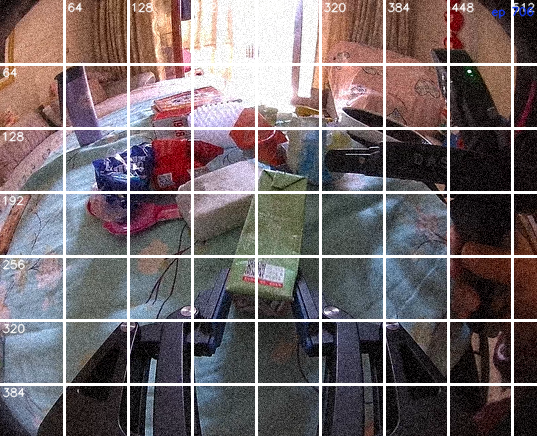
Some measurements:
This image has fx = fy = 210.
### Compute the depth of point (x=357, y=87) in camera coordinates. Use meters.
Roughly 1.074 meters.

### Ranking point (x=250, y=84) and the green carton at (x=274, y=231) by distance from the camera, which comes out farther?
Point (x=250, y=84).

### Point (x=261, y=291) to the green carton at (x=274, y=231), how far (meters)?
Roughly 0.033 meters.

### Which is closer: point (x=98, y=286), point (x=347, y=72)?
Point (x=98, y=286).

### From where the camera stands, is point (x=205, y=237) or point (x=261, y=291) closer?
Point (x=261, y=291).

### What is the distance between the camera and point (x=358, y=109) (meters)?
Roughly 0.365 meters.

